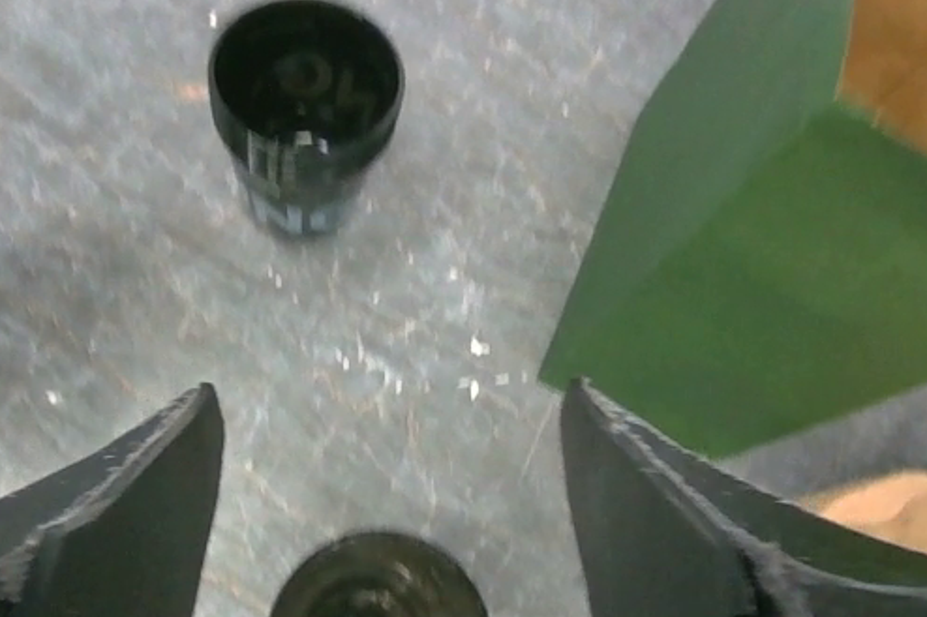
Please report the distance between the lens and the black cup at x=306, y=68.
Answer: 16.6 inches
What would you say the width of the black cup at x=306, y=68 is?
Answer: 3.5 inches
